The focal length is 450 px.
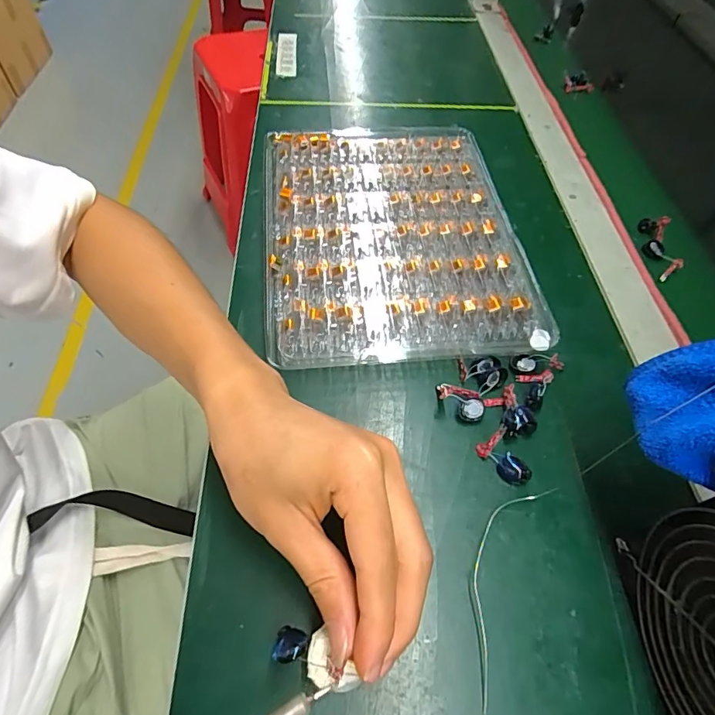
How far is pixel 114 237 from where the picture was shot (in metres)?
0.311

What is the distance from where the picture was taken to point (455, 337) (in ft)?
1.039

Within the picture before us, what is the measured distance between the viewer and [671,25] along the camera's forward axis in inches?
28.09

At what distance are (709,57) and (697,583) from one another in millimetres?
882

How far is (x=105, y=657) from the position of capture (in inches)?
14.55

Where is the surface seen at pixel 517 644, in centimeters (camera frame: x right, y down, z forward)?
(8.1, 14.6, 23.4)

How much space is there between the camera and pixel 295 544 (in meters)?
0.204

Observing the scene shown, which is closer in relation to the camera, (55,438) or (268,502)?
(268,502)

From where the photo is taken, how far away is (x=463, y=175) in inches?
16.14

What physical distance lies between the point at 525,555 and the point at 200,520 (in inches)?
7.24

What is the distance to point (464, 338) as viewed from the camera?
317 millimetres

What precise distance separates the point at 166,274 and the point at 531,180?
0.359m

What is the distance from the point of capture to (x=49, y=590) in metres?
0.362

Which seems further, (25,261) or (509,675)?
(25,261)

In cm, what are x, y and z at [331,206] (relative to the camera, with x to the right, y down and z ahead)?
(-2.2, -12.7, 37.6)

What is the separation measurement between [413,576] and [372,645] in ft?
0.103

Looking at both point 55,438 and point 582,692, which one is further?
point 55,438

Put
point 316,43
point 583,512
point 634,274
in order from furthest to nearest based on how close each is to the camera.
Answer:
1. point 316,43
2. point 634,274
3. point 583,512

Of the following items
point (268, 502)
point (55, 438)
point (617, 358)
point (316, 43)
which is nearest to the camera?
point (268, 502)

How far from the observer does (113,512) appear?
0.441 meters

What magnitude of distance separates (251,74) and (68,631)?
118.2 centimetres

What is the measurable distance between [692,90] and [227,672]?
1.038 meters

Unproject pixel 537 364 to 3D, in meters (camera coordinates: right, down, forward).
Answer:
(0.127, 0.005, 0.321)
